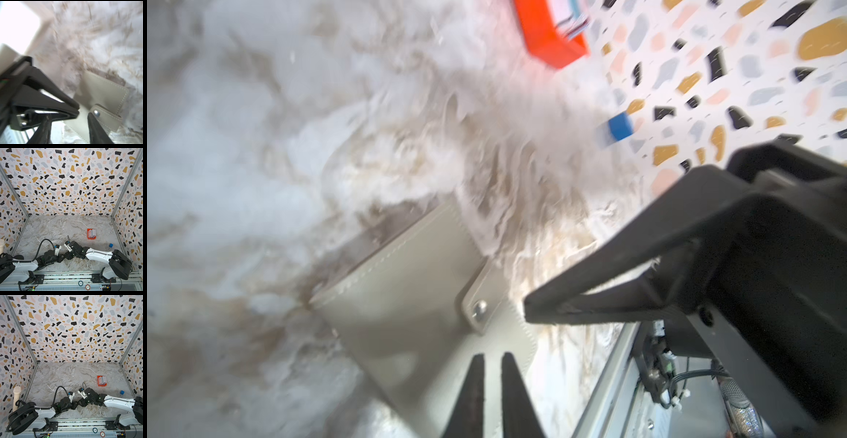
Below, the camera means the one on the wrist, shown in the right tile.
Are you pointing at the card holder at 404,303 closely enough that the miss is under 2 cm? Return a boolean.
false
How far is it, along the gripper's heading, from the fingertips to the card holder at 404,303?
2.1 cm in the pointing direction.
